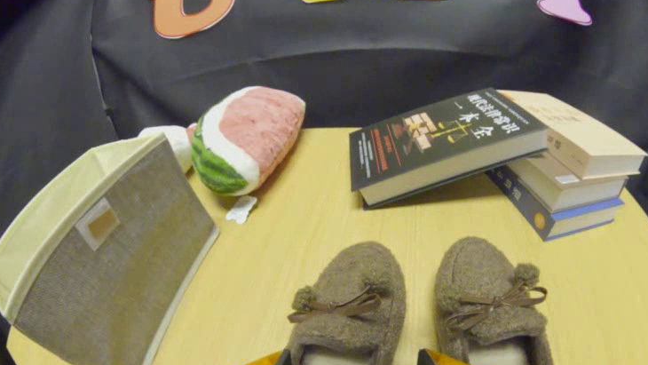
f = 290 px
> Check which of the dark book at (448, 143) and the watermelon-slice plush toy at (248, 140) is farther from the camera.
The watermelon-slice plush toy is the farther one.
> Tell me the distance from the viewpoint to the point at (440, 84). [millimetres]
616 mm.
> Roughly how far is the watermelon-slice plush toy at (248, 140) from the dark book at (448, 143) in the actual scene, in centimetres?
The distance is about 26.3 cm.
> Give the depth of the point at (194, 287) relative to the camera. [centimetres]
About 27.8 cm.
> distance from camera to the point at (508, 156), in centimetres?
Maybe 29.6 cm.
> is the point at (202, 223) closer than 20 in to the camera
Yes.
